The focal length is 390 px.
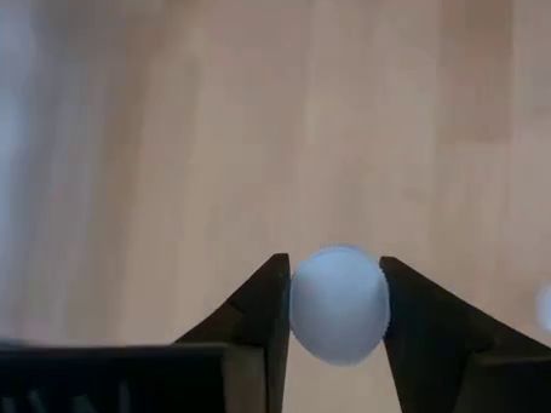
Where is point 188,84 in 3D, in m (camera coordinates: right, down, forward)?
(-0.076, -0.107, 0.349)

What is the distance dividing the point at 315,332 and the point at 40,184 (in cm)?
37.7

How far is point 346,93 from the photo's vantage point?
314 millimetres

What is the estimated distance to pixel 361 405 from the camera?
0.894 ft

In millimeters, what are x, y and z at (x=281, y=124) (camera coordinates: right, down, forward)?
(5, -69, 332)

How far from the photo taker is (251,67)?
33.4 cm

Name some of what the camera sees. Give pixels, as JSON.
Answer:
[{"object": "white cap", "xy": [337, 303]}]

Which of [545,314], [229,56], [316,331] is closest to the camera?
[316,331]

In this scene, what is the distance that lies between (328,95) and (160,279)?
207mm

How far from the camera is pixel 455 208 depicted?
0.945 feet

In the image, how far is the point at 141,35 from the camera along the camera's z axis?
360mm

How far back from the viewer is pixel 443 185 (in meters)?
0.293

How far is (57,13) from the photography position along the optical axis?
15.33 inches

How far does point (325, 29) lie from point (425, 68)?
8.6cm

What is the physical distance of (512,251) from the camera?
0.888ft

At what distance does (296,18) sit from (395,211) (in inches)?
6.91

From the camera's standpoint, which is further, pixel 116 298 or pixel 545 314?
pixel 116 298
